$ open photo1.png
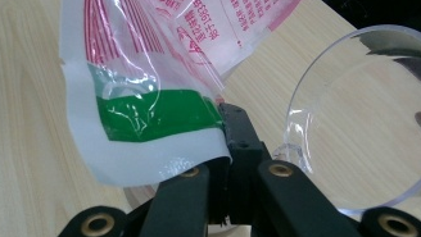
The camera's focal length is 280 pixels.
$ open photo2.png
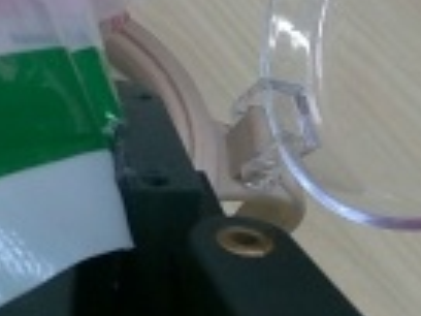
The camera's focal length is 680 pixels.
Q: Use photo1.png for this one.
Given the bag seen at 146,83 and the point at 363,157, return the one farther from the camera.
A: The point at 363,157.
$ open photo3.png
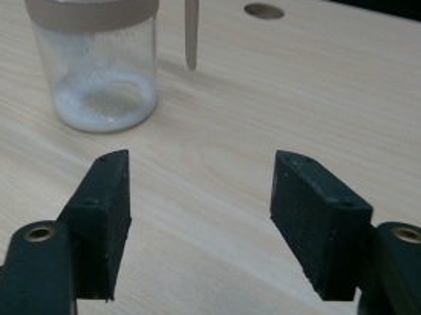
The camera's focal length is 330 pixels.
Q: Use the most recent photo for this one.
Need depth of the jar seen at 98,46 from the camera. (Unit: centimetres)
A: 18.7 centimetres.
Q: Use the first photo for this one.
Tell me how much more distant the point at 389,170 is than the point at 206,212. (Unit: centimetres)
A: 25.3 centimetres.
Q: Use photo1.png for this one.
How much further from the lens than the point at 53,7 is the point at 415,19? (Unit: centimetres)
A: 153.0 centimetres.
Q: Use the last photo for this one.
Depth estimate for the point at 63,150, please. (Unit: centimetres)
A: 21.2 centimetres.
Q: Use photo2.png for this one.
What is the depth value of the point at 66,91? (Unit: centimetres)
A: 7.9 centimetres.
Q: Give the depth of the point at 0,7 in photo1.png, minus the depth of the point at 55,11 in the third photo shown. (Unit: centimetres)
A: 13.6 centimetres.
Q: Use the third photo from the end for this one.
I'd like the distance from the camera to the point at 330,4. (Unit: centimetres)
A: 178.2 centimetres.
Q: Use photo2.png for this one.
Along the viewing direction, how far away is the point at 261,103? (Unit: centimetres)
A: 15.2 centimetres.
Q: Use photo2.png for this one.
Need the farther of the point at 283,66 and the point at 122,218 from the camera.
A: The point at 283,66.
